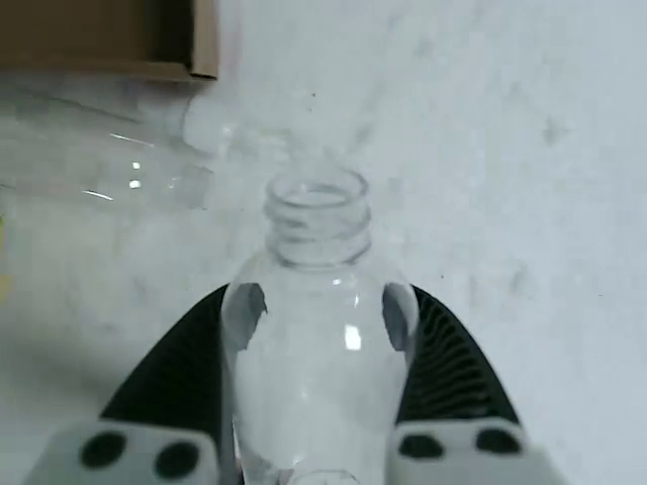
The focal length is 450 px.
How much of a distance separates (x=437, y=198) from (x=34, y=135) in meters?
0.194

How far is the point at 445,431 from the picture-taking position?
8.0cm

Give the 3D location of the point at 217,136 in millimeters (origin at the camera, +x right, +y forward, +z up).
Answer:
(-54, 216, 50)

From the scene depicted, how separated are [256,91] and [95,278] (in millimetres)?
123

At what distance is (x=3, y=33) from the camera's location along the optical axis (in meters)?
0.198

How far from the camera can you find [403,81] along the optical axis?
0.214 m

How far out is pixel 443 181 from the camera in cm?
22.6

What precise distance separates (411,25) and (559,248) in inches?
5.27

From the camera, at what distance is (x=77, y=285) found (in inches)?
9.09

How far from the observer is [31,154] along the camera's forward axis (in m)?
0.215

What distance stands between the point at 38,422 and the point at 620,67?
349 millimetres

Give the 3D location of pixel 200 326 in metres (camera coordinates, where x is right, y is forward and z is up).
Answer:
(-0.032, 0.113, -0.021)

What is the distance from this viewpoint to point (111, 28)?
20.2 centimetres

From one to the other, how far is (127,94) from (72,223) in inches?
2.71

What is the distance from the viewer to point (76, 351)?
239mm

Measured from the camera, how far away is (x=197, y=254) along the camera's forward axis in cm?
23.0

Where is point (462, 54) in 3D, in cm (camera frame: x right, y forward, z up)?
(6.1, 21.2, 8.8)

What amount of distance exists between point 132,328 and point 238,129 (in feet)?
0.383
